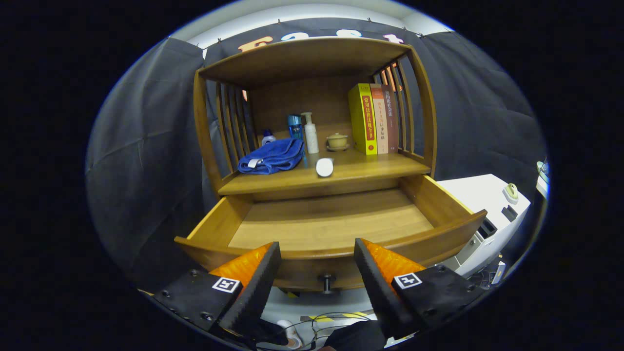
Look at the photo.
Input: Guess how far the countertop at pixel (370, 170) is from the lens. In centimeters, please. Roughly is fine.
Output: 35 centimeters
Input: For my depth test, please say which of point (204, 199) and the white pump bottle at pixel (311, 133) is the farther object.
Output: point (204, 199)
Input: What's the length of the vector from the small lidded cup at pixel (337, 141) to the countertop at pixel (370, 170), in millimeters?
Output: 252 millimeters
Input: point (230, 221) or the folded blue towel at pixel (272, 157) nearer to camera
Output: point (230, 221)
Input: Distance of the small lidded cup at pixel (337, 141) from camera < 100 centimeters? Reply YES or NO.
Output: YES
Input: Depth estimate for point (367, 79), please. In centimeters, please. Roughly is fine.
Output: 50 centimeters
